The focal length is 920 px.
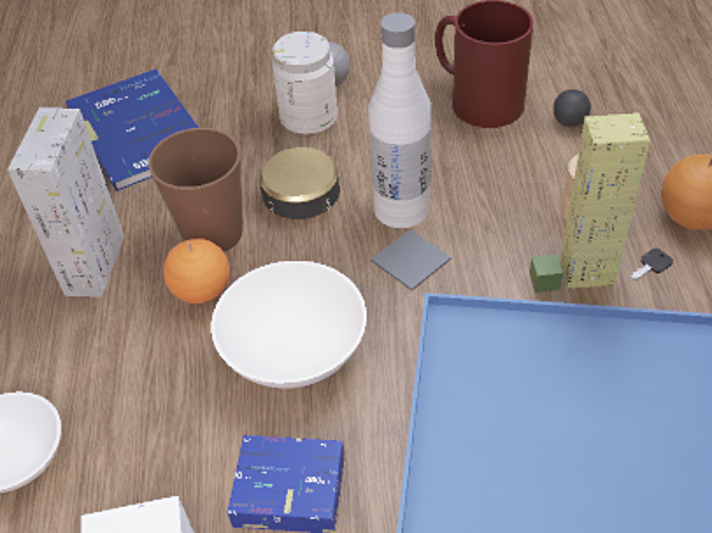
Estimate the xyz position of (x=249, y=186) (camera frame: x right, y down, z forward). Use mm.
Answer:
(-118, -88, 1019)

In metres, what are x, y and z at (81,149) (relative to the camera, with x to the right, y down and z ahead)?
(-0.255, -0.108, 0.858)

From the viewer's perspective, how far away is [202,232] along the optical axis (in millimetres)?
920

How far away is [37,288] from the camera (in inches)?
36.80

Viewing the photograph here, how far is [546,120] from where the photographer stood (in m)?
1.069

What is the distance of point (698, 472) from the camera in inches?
29.71

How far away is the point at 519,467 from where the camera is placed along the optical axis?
76.7 cm

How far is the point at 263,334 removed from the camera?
34.42 inches

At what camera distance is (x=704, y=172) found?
0.895 metres

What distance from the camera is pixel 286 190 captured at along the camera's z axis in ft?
3.153

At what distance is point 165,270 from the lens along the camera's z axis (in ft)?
2.894

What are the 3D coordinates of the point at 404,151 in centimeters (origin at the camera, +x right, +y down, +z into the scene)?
(4.7, -11.1, 88.5)

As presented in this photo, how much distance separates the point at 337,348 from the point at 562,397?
209mm
